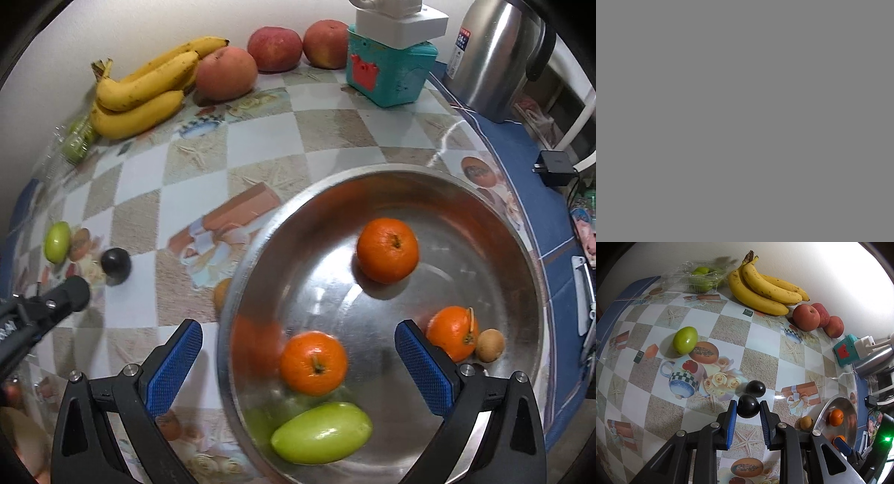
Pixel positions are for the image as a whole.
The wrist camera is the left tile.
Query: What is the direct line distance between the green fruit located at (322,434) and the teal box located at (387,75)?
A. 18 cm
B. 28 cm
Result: B.
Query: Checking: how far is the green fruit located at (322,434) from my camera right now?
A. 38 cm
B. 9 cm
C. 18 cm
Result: B.
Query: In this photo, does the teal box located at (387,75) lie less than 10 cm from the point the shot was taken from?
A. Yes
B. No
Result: B.
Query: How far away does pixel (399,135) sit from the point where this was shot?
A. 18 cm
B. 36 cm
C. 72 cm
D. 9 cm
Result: A.
